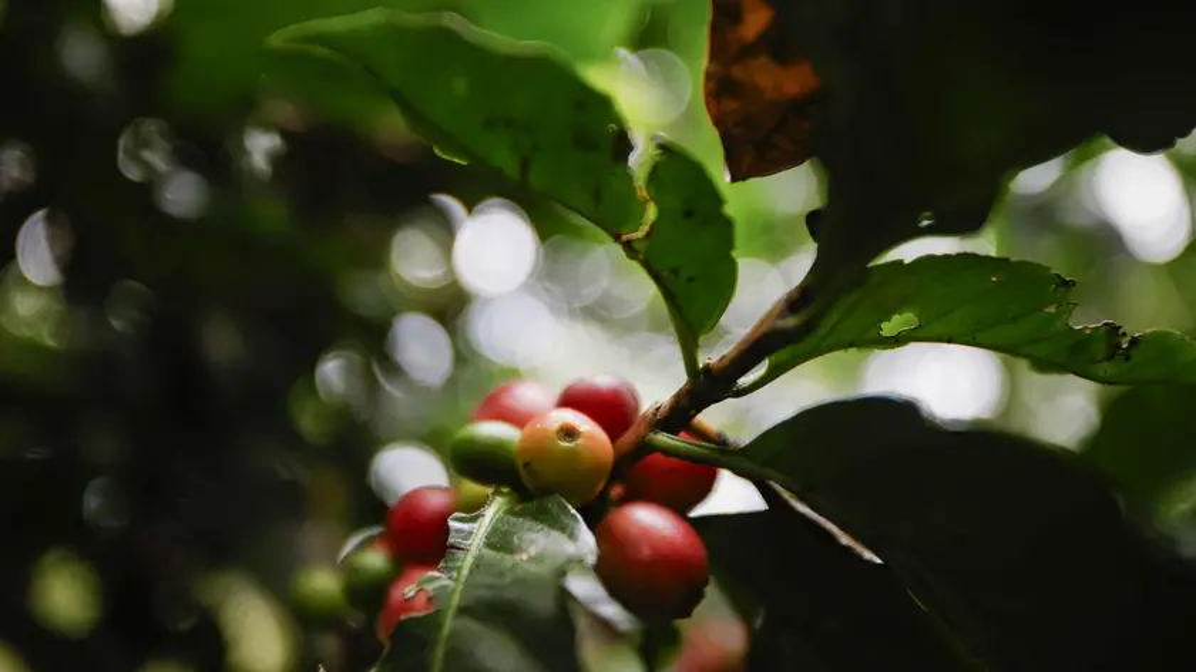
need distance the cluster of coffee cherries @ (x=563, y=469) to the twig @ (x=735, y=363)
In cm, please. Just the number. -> 2.5
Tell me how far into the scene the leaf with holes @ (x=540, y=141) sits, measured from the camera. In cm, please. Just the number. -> 15.3
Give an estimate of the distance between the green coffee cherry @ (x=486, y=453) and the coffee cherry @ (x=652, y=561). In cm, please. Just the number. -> 2.5
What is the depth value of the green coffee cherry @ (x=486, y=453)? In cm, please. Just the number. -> 16.3
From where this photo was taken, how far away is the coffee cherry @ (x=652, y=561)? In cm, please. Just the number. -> 15.6
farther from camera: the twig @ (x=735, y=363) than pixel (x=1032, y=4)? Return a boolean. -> true
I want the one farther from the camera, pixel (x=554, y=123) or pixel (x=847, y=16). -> pixel (x=554, y=123)
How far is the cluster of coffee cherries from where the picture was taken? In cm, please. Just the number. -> 15.7
